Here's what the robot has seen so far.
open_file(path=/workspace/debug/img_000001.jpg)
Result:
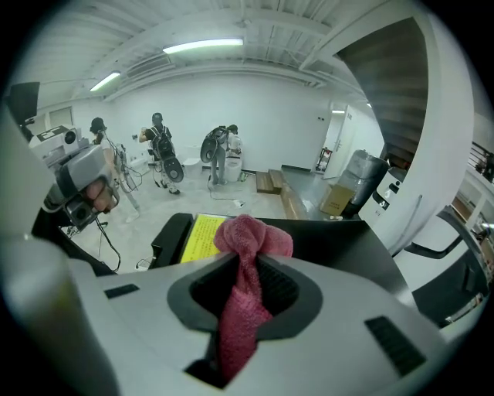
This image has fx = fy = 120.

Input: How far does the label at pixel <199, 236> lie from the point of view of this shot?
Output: Close to 0.5 feet.
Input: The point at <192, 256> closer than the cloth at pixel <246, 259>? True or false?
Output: False.
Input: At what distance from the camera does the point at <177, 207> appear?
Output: I'd estimate 6.7 feet.
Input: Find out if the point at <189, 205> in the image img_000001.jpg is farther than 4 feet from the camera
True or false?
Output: True.
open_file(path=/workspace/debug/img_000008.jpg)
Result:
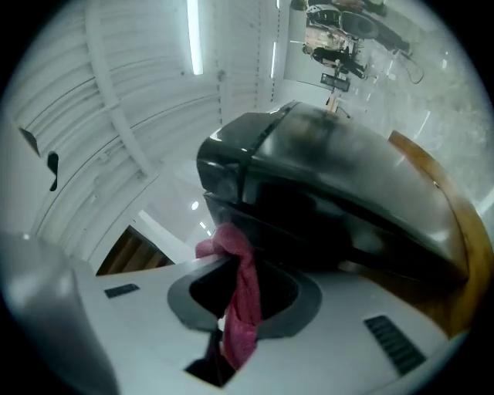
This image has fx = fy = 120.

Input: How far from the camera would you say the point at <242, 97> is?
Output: That's 8.7 feet.
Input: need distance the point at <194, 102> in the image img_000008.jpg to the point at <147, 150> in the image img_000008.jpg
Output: ~3.7 feet
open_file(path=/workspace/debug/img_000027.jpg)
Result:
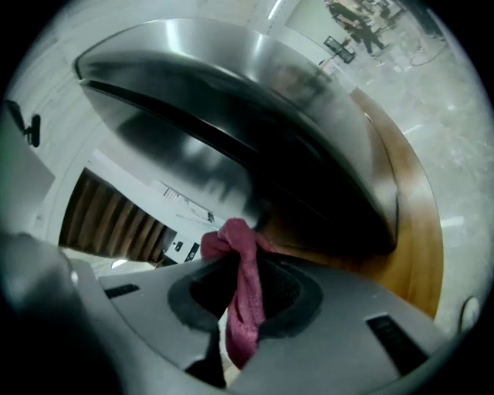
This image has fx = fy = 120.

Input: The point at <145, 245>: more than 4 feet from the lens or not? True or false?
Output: True.
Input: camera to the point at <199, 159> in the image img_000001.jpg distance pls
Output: I'd say 9.4 feet.
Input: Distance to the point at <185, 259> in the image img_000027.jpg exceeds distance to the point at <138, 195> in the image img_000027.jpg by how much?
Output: Around 1.9 feet deeper.
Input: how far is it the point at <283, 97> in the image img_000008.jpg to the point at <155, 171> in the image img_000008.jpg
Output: That's roughly 18.0 feet.
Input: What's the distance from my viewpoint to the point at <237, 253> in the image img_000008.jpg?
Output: Maybe 0.3 feet.
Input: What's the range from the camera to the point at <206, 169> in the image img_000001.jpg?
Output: 10.7 feet or so.
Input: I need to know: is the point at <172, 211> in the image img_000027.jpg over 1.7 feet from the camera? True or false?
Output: True.
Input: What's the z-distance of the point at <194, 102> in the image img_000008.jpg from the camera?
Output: That's 5.2 feet.
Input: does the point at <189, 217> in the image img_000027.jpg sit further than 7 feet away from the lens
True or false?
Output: False.
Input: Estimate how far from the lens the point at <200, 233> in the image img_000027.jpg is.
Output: 3.4 feet.
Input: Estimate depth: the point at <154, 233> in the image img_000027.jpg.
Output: Looks like 6.9 feet.
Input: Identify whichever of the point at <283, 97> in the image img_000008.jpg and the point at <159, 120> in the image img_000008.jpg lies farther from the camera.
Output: Looks like the point at <283, 97> in the image img_000008.jpg.
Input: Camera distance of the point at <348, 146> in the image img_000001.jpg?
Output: Estimated at 8.1 feet.
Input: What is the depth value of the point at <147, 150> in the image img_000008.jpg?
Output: 4.2 feet, roughly.
